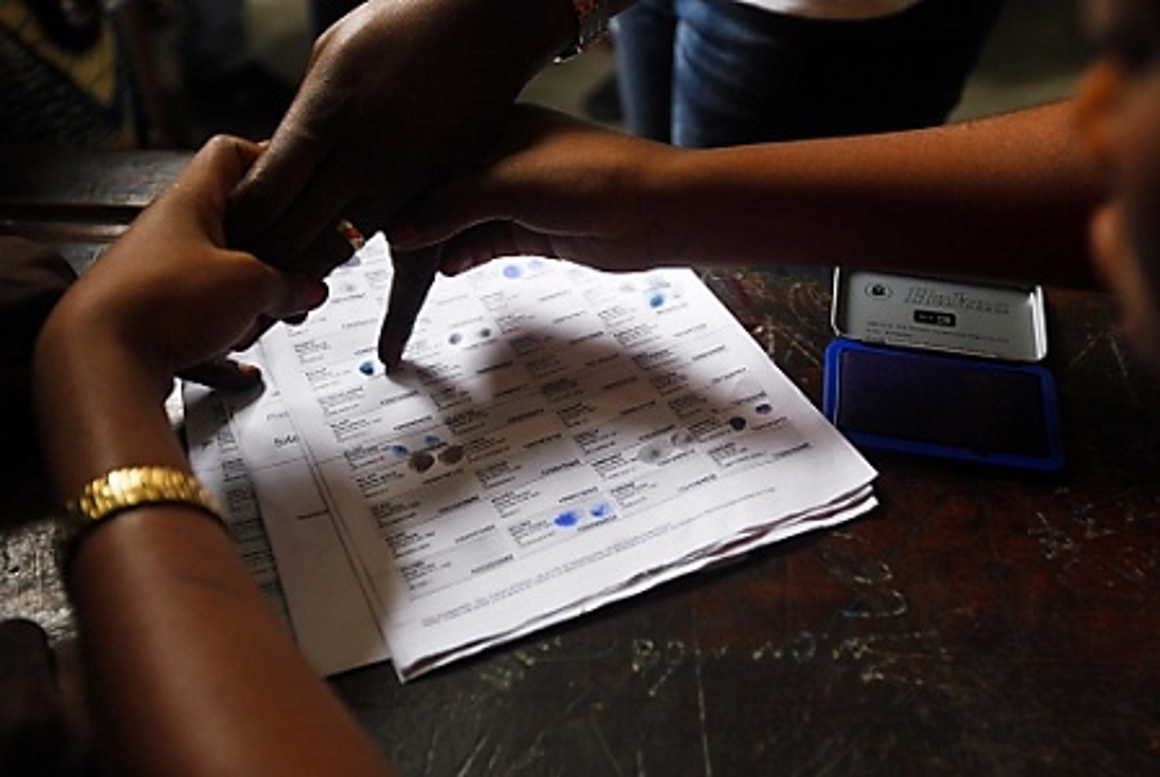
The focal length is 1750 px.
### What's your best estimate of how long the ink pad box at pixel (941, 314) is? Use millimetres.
105 mm

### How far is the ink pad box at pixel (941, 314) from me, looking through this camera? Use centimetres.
86.9 cm

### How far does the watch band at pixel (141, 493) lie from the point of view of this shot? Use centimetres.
67.4 cm

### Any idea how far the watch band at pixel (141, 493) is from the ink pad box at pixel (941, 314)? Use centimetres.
40.6 cm

